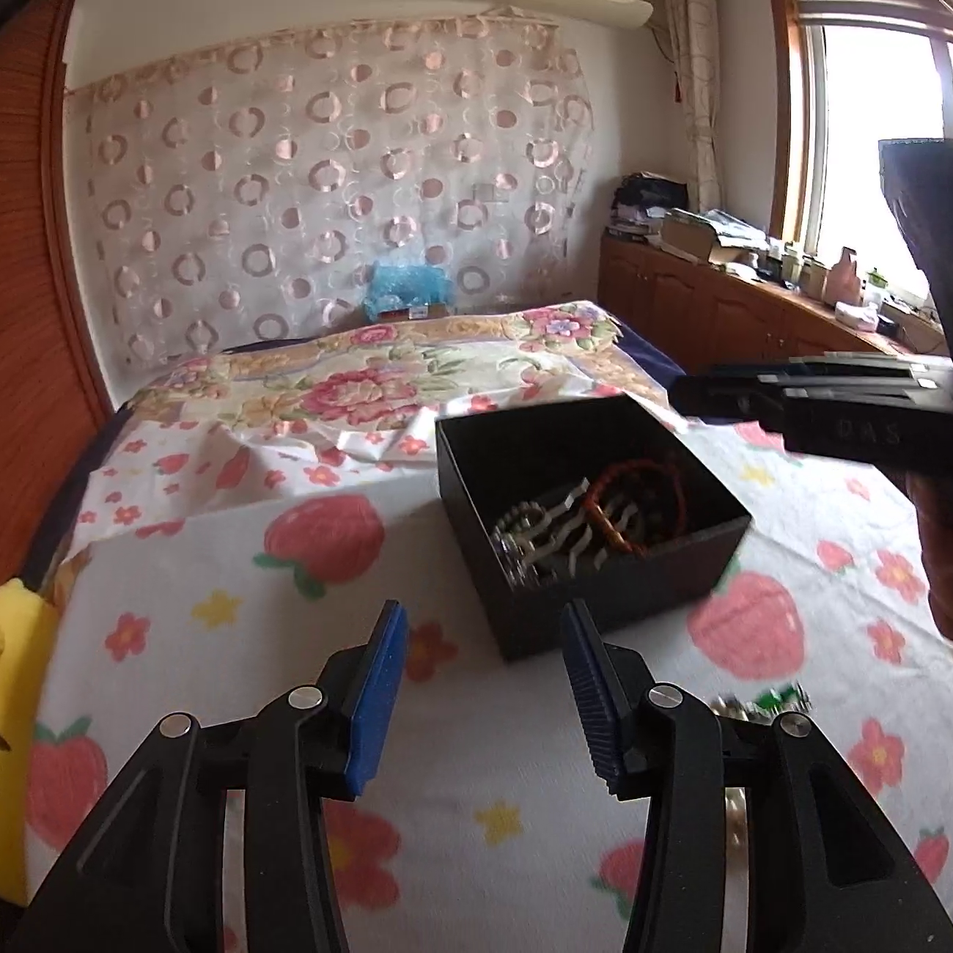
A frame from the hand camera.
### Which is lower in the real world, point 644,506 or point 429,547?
Point 429,547

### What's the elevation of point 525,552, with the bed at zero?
1.6 centimetres

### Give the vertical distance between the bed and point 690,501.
3.6 centimetres

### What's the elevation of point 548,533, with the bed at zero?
1.9 centimetres

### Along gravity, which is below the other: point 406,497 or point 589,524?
Point 406,497

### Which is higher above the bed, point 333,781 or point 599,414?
Point 333,781

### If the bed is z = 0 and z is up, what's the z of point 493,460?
2.9 centimetres

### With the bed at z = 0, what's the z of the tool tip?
7.8 centimetres

